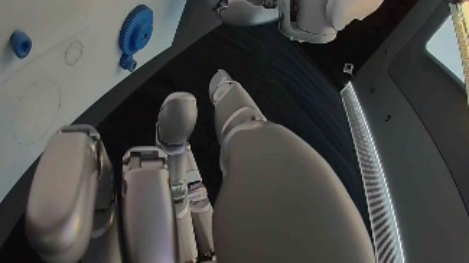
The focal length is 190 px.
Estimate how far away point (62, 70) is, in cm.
14.9
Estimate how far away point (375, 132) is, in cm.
171.4
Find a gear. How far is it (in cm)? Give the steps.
Position in the image: (134, 32)
Edge pixels: (120, 64), (148, 7)
Apparent size = √((148 − 120)² + (64 − 7)²) = 64 px
Real size ≈ 7.7 cm
Distance from the camera = focal length × real size / apparent size = 190 × 7.7 / 64 = 22.9 cm
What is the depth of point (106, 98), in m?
0.279
